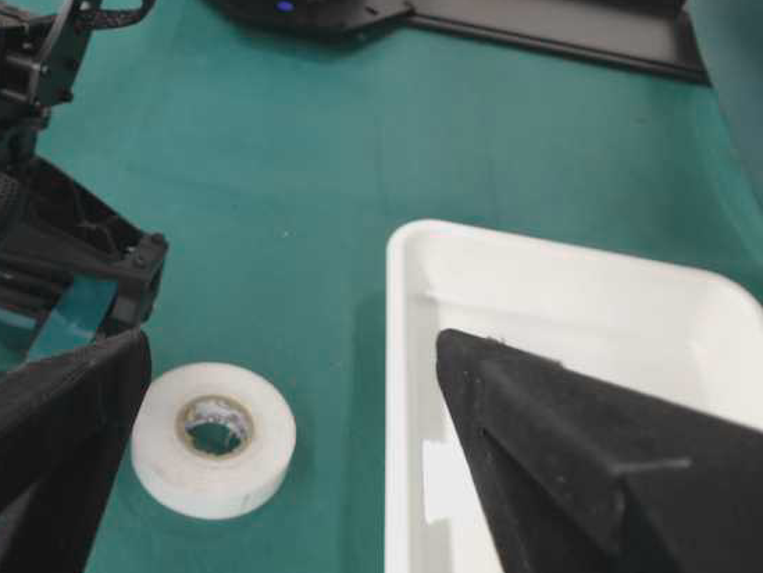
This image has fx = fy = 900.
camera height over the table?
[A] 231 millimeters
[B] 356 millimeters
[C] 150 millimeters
B
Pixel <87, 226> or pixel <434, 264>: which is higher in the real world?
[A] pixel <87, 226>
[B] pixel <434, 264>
A
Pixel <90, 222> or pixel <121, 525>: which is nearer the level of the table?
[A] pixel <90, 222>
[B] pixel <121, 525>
B
